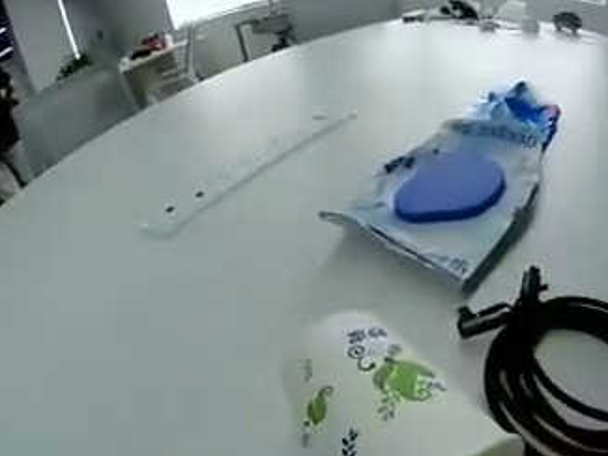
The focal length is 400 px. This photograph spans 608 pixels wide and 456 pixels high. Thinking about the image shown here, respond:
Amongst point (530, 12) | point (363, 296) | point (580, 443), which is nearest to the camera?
point (580, 443)

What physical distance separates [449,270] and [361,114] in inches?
12.73

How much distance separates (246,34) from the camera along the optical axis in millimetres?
3023

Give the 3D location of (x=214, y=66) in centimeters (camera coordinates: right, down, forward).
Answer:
(-90.6, -165.0, 367.5)

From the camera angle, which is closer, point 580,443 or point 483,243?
point 580,443

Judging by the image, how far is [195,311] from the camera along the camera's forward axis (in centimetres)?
25.1

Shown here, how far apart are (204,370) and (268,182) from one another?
212 mm

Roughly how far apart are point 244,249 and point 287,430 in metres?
0.155

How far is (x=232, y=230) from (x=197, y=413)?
0.542 feet

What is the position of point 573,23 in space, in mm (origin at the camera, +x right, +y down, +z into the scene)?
(1008, -892, 1149)

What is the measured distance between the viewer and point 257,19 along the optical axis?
2.730 metres

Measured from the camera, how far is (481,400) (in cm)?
15.7

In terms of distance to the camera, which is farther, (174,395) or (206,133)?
(206,133)

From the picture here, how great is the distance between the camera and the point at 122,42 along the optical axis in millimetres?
4720

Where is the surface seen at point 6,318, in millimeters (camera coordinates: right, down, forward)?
(-306, 71, 311)

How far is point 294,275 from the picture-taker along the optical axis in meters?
0.258

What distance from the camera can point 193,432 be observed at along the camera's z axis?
176 millimetres

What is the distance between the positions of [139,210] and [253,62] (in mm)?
770

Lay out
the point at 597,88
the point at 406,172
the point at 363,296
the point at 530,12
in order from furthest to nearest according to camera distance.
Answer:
1. the point at 530,12
2. the point at 597,88
3. the point at 406,172
4. the point at 363,296

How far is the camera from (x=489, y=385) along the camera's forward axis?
6.06 inches

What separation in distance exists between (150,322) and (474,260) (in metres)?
0.215

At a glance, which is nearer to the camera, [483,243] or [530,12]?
[483,243]

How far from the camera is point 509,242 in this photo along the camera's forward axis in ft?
0.796
